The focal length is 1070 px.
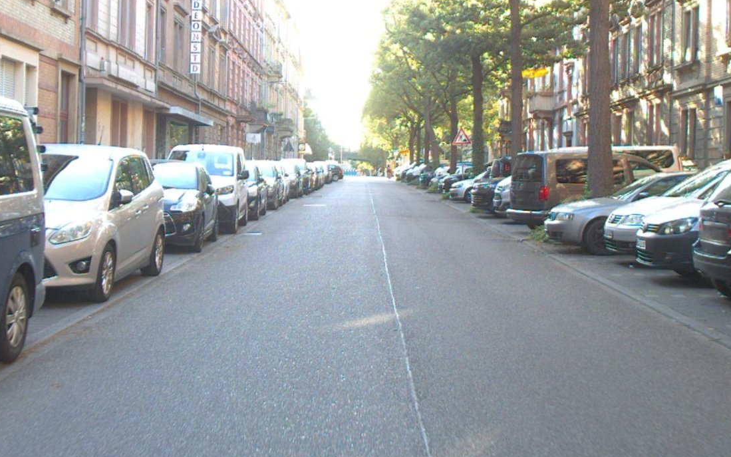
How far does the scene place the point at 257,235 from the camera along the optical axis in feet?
73.6

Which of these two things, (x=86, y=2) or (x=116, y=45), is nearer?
(x=86, y=2)

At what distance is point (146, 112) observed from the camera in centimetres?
4032

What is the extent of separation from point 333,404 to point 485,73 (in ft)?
135

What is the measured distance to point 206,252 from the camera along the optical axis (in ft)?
60.0

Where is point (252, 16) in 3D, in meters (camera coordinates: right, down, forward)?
(-7.90, -14.10, 73.92)

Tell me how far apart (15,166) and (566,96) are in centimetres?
5775

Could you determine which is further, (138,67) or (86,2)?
(138,67)

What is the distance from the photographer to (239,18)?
6828cm

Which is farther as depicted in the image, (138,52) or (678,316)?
(138,52)

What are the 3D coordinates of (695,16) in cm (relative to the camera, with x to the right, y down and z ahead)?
(1192, -735, 3964)

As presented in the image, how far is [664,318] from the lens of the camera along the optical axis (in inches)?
459

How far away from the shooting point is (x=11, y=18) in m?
23.8

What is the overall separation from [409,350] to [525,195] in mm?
16469

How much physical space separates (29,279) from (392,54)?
63.7m

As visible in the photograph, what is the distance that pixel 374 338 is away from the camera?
967cm

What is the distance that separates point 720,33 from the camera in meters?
36.9

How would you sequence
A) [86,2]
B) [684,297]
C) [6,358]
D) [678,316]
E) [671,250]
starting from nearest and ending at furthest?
[6,358]
[678,316]
[684,297]
[671,250]
[86,2]

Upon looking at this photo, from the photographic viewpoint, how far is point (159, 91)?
137 feet

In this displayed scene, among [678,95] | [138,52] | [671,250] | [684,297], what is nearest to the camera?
[684,297]

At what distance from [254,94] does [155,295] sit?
2610 inches

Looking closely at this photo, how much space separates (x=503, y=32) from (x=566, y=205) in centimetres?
2202

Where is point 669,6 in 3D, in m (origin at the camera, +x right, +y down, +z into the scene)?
(11.76, -8.24, 42.33)
